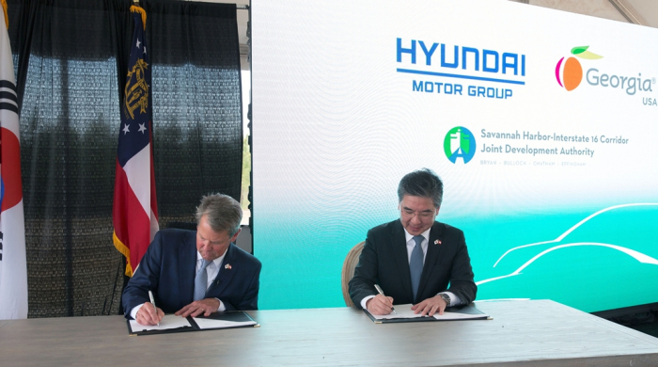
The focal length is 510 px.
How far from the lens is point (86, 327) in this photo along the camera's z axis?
1951 millimetres

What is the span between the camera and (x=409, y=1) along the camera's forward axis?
4.07m

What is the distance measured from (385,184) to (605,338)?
2.21m

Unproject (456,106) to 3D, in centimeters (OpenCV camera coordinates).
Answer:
(106, -64, 425)

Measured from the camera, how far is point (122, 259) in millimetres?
3504

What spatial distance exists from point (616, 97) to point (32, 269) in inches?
204

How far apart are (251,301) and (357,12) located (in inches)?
95.7

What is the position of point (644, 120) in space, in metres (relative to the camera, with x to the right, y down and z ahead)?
(3.15, -0.62, 5.10)

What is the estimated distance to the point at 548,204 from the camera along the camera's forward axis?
4.62m

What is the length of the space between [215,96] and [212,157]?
0.43 metres

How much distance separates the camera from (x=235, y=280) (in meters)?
2.37

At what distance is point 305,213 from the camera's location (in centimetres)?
376

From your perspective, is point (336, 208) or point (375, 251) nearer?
point (375, 251)

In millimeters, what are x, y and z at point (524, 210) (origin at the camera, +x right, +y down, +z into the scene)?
(1740, 238, 4531)

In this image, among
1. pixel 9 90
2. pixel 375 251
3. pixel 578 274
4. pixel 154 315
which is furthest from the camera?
pixel 578 274

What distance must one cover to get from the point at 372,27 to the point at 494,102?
4.19 ft

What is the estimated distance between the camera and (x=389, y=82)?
4.02m

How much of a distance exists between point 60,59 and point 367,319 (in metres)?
2.63

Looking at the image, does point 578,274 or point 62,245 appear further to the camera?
point 578,274

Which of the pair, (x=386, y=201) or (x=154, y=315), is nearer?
(x=154, y=315)

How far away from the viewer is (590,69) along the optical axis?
479 centimetres

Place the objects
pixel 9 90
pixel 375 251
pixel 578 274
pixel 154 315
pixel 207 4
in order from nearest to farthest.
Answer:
pixel 154 315 < pixel 375 251 < pixel 9 90 < pixel 207 4 < pixel 578 274

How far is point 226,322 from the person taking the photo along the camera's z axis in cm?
206
